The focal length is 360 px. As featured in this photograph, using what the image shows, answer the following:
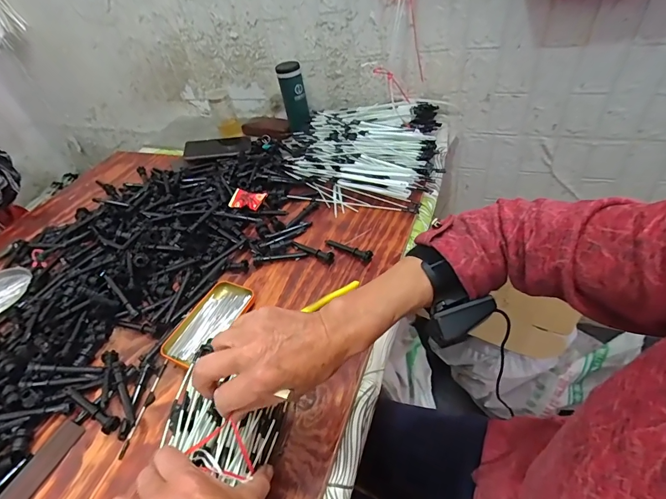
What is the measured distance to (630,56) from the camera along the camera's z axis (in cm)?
76.2

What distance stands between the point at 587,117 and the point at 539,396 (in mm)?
737

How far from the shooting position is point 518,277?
1.182 feet

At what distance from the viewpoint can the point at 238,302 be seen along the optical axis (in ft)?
1.889

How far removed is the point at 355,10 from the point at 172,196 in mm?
641

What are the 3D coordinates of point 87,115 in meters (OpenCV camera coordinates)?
(-1.029, -0.560, 1.522)

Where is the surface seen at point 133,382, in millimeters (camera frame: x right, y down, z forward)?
(-274, 183, 498)

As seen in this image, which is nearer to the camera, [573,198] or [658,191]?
[658,191]

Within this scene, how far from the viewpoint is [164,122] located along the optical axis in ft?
4.444

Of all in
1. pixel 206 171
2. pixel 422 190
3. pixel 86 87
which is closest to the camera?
pixel 422 190

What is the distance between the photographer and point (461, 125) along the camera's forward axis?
0.992 meters

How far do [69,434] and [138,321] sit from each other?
173mm

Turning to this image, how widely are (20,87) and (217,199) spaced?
1.533 metres

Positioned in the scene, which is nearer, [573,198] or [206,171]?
[206,171]

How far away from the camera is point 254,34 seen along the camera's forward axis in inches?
40.40

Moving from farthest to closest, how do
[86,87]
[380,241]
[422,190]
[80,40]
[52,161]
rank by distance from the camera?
[52,161] → [86,87] → [80,40] → [422,190] → [380,241]

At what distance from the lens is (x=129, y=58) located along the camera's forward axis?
4.069 ft

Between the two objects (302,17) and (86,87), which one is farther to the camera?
(86,87)

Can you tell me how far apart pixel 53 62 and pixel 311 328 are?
1.674 m

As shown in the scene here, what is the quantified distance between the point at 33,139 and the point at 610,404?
230.1cm

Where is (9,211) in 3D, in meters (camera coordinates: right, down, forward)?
(-1.100, -0.128, 1.237)

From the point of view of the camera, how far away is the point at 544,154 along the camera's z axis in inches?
38.75

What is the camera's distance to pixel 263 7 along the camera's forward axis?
972 mm
